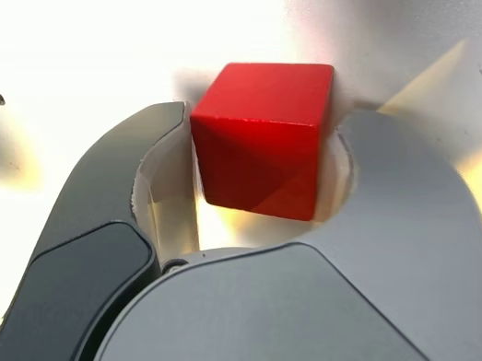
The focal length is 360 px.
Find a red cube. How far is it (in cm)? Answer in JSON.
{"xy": [265, 141], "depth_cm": 10.7}
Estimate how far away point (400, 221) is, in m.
0.065
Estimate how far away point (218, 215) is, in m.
0.200
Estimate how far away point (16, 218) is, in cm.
31.2
